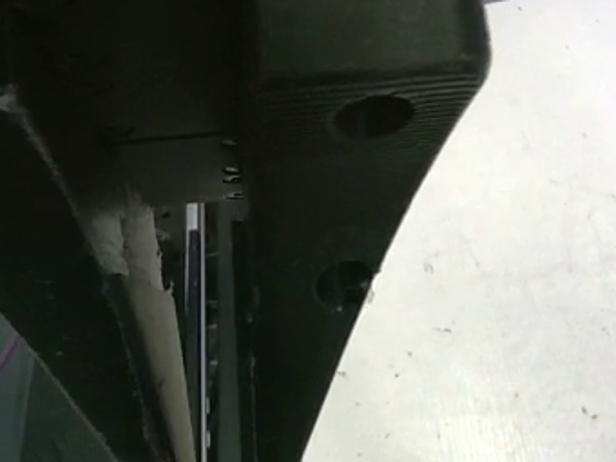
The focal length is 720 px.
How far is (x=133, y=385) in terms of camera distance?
93mm

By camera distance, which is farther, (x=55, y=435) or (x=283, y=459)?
(x=55, y=435)

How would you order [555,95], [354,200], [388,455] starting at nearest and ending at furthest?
[354,200] < [388,455] < [555,95]

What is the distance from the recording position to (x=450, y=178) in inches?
22.21

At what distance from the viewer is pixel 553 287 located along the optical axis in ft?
1.628

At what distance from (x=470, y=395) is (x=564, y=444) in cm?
6.0

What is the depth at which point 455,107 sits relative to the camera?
0.210 ft

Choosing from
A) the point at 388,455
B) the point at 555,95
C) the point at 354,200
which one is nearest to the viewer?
the point at 354,200

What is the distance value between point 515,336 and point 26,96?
45.8cm

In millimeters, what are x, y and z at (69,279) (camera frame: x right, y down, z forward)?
(-27, 6, 79)

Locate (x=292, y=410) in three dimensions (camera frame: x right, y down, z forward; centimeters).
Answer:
(-0.2, 2.5, 10.0)

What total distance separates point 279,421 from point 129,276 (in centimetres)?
3.0

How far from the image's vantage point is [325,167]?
70mm

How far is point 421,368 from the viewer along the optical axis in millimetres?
480

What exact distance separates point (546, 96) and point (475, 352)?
0.766 ft

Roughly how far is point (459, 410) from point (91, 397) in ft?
1.299

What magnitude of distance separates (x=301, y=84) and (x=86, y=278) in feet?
0.120

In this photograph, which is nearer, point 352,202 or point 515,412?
point 352,202

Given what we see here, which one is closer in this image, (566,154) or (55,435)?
(55,435)

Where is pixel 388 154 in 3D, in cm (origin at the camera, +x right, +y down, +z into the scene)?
(0.8, -0.7, 7.0)

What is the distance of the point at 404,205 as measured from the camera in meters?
0.077

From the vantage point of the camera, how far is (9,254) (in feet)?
0.243

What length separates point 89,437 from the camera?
48.1 cm
